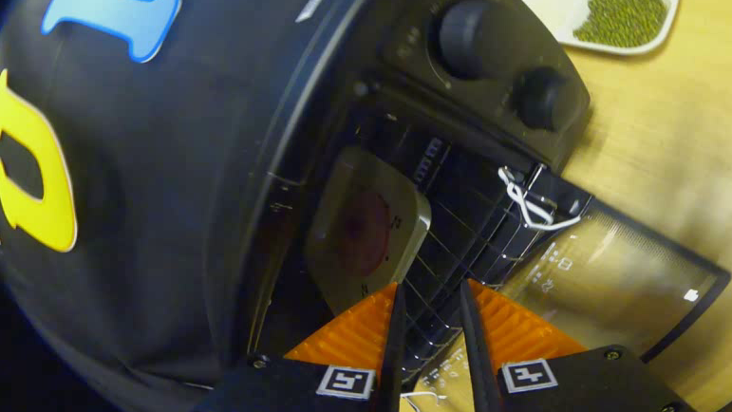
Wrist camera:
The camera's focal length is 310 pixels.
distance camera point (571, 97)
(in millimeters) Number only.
120

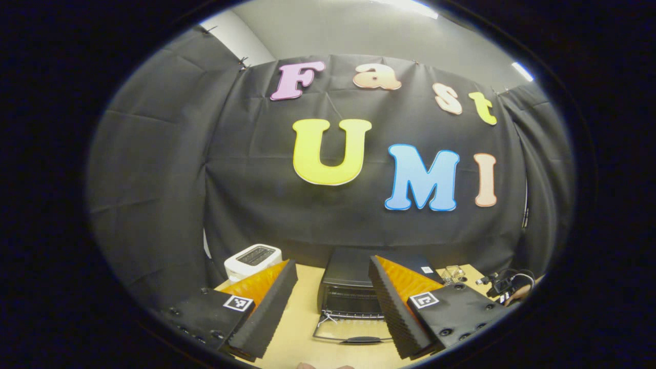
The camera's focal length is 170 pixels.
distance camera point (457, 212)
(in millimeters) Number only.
597

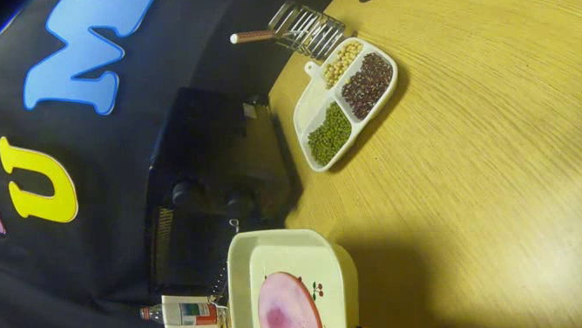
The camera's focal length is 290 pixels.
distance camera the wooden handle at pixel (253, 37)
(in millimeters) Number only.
294

